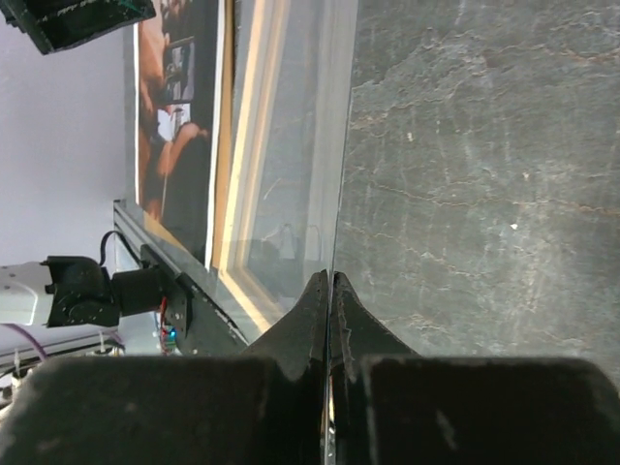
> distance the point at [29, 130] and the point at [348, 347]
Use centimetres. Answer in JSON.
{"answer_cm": 83.8}
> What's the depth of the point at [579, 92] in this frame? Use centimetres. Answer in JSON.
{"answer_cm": 16.5}
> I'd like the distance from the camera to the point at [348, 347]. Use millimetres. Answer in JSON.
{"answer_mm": 81}
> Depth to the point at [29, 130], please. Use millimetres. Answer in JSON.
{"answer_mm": 736}
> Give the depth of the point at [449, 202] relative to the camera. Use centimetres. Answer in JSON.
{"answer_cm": 22.1}
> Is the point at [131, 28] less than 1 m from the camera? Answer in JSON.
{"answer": true}
